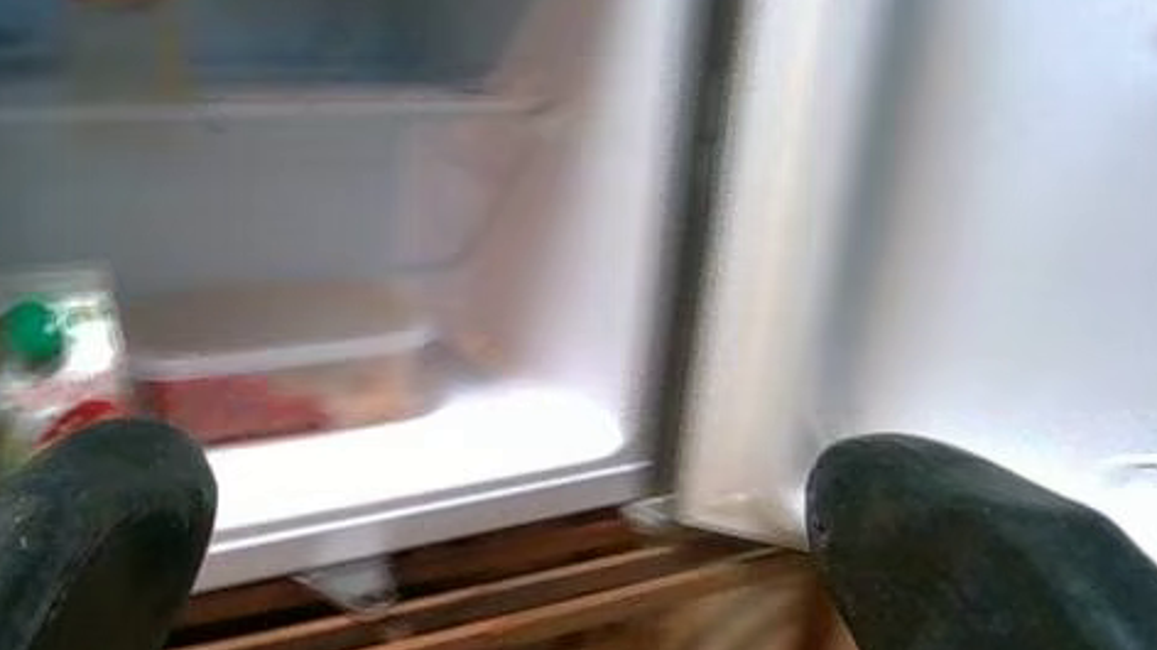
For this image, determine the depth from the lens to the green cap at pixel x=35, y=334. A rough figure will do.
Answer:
around 0.46 metres
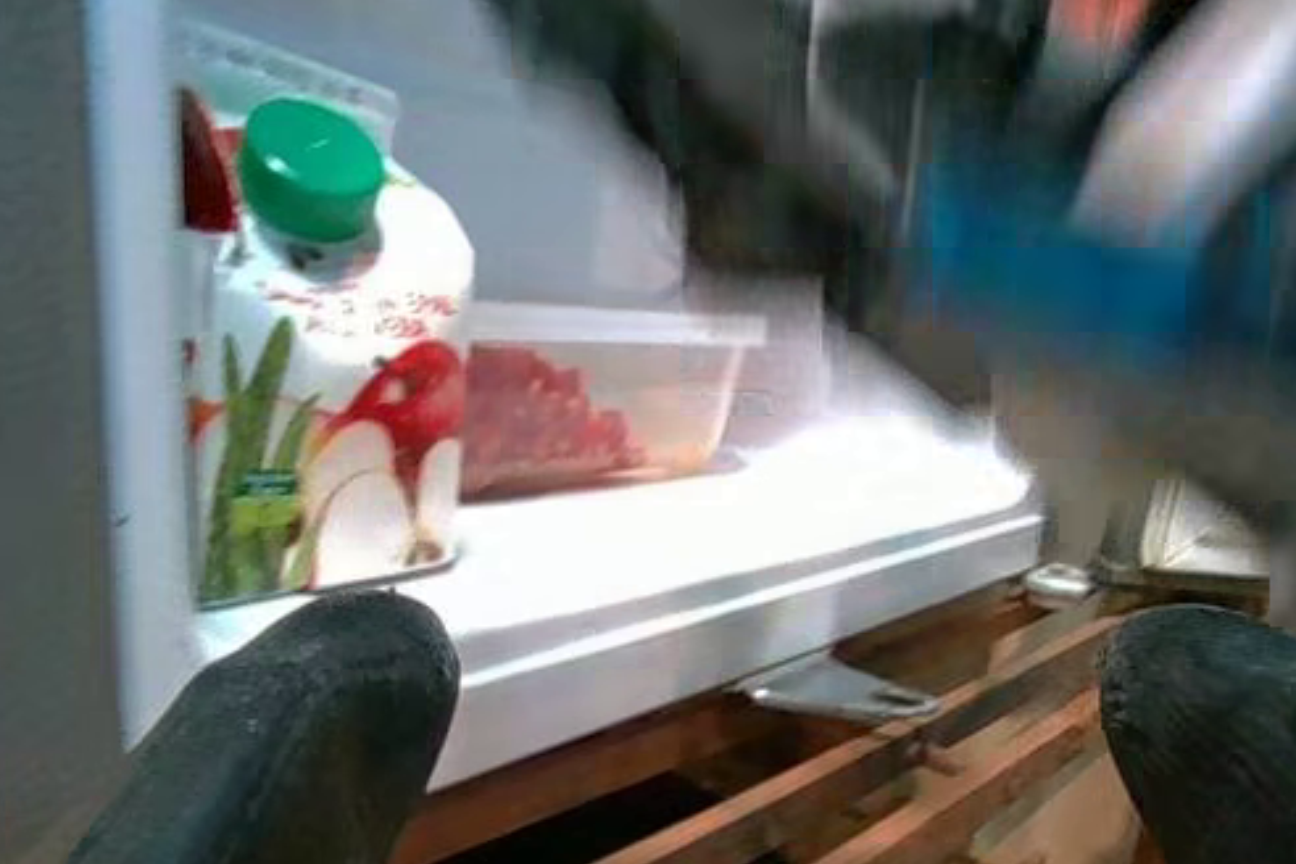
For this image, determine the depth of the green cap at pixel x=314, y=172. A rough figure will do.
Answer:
around 0.21 metres
